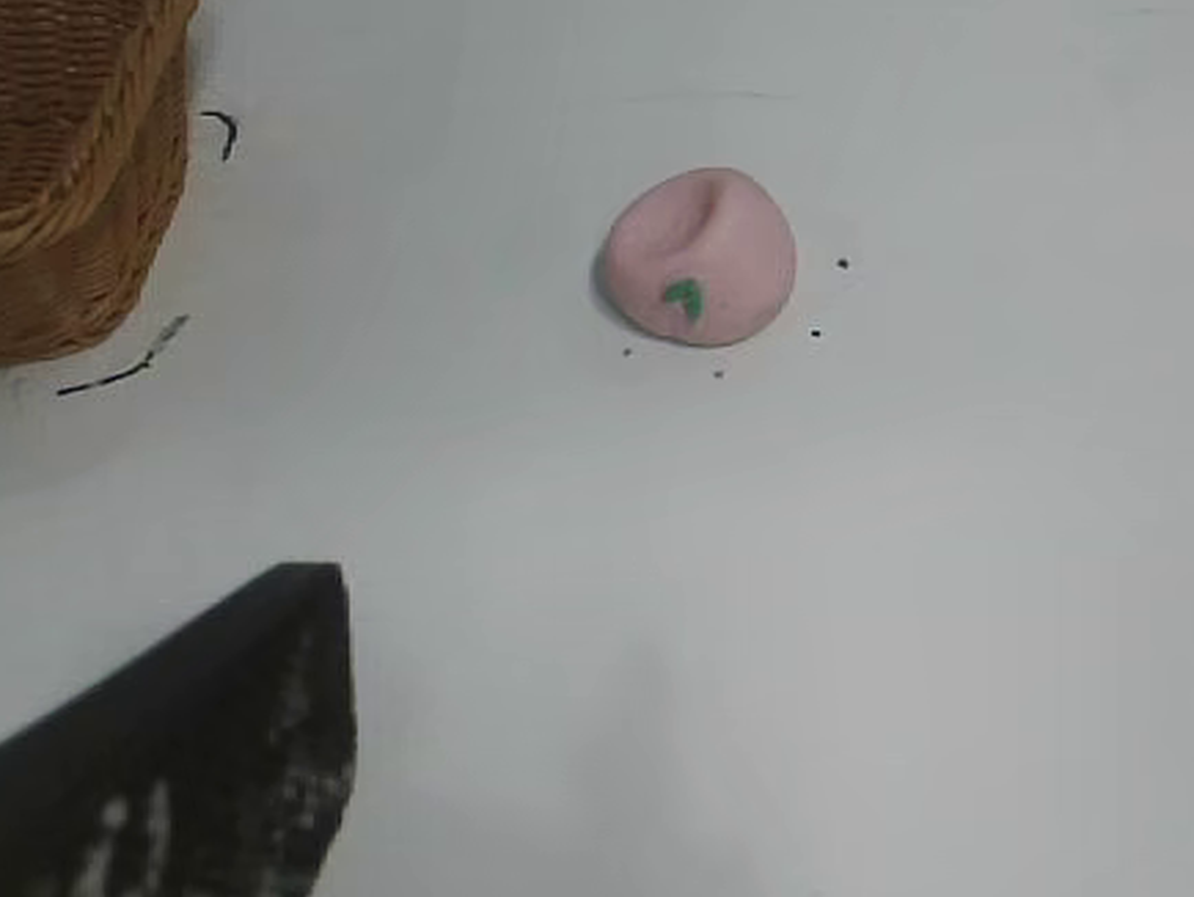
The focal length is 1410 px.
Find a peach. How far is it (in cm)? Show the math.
Pixel: (702, 254)
Endpoints: (631, 323), (773, 201)
Size in the image = √((773 - 631)² + (323 - 201)²) = 187 px
Physical size ≈ 6.4 cm
Distance from the camera = focal length · physical size / size in the image = 1410 · 6.4 / 187 = 48.3 cm
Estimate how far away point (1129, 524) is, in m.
0.431
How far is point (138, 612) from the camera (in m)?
0.425
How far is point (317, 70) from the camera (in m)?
0.606
